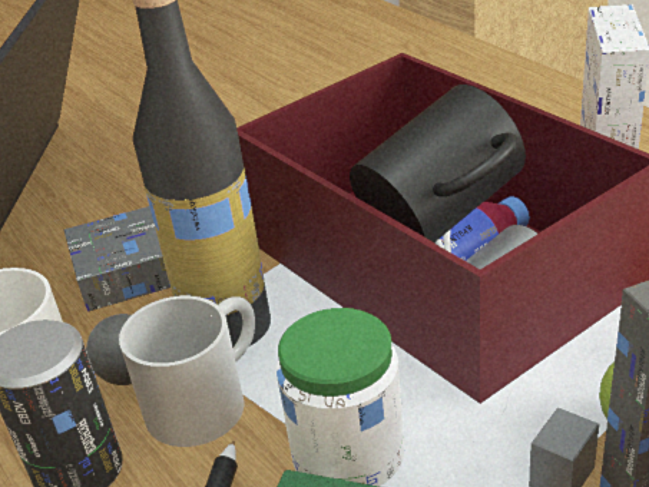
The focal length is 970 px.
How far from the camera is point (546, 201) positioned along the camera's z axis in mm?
855

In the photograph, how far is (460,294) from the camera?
671 mm

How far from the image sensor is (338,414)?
60.2cm

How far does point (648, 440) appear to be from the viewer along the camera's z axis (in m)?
0.570

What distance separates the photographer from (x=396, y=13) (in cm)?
132.3

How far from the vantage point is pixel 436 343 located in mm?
725

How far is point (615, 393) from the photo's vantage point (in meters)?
0.580

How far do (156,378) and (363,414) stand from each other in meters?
0.156

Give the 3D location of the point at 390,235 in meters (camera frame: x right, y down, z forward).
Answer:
(0.049, -0.006, 0.712)

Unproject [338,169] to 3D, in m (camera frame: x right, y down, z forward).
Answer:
(0.014, -0.071, 0.941)

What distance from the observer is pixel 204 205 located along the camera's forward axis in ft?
2.323
